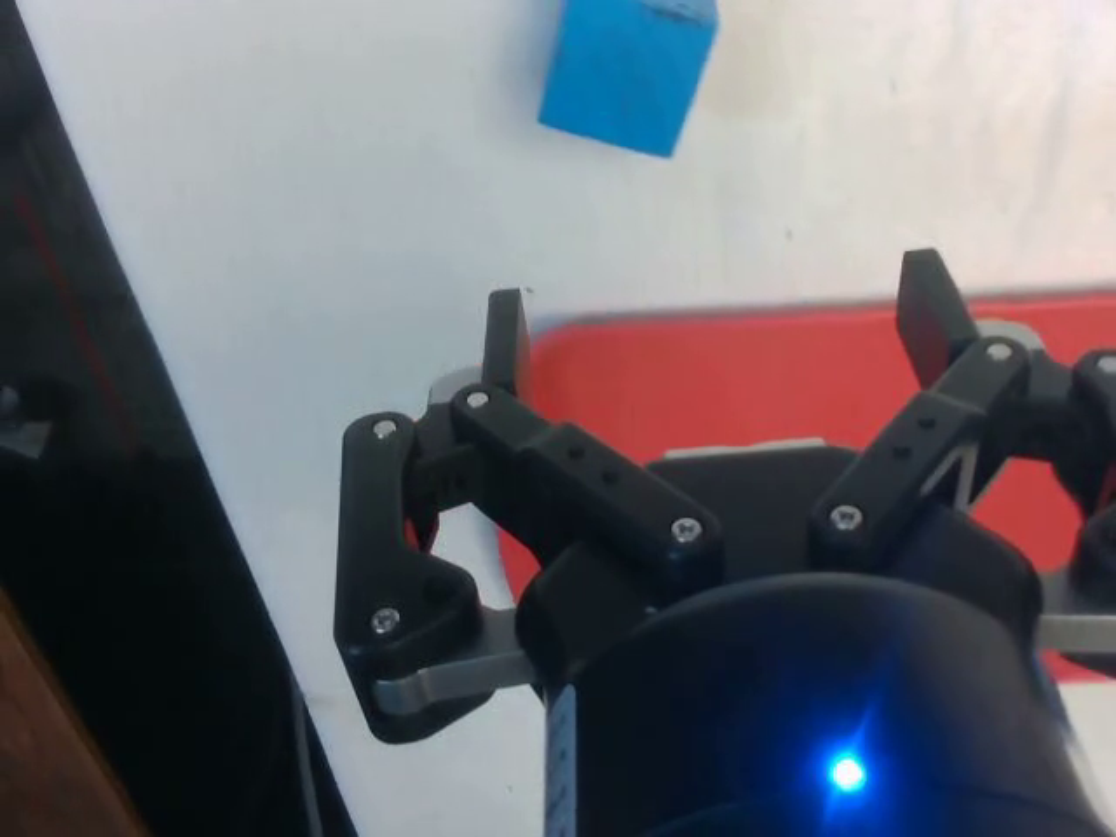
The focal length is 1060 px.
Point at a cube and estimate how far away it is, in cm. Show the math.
Position in the image: (628, 72)
Edge pixels: (554, 47), (700, 82)
Span in the image = sqrt((700 - 554)^2 + (82 - 47)^2) = 150 px
Actual span ≈ 5.0 cm
Distance from the camera = focal length * actual span / span in the image = 1060 * 5.0 / 150 = 35.3 cm
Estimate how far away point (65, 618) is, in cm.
213.1
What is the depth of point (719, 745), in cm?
10.4
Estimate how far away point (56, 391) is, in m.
1.775
